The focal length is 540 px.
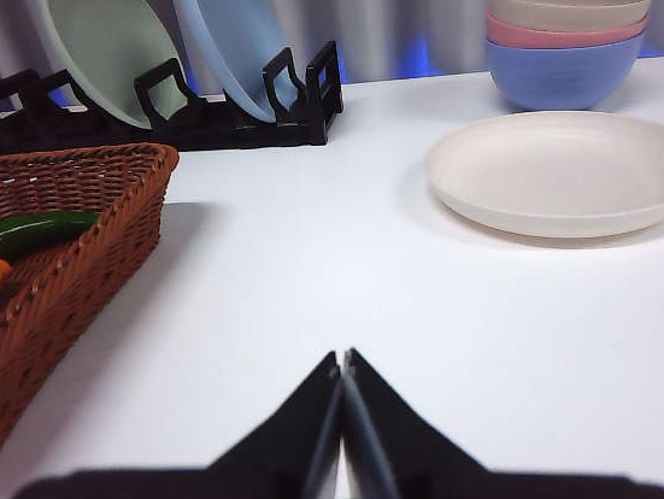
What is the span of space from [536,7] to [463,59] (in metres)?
0.268

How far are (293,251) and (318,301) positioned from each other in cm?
6.9

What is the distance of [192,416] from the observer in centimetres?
27.4

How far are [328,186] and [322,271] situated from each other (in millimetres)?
138

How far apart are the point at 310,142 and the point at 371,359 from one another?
13.41 inches

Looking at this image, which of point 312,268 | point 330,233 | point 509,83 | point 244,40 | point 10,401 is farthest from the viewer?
point 244,40

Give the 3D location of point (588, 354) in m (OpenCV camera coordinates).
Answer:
(0.130, 0.053, 0.273)

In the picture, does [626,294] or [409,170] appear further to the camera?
[409,170]

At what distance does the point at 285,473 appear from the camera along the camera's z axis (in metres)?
0.065

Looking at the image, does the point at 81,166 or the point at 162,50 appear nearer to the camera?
the point at 81,166

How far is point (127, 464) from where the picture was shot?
25.4 centimetres

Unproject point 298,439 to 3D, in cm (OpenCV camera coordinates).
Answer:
(-0.5, 3.0, 8.7)

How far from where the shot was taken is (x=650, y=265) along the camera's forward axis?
32.7 centimetres

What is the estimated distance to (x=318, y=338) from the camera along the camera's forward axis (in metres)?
0.312

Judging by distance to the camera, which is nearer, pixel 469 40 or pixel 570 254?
pixel 570 254

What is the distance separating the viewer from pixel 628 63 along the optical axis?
0.503 metres

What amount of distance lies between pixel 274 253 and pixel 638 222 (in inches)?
9.48

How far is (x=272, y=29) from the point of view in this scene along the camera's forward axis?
65.4 cm

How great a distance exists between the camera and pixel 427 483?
60mm

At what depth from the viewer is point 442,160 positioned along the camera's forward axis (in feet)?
1.498

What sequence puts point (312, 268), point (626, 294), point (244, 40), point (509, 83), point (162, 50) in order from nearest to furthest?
point (626, 294) → point (312, 268) → point (509, 83) → point (244, 40) → point (162, 50)

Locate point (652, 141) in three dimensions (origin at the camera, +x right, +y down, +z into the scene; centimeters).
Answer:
(25.4, -8.5, 42.9)
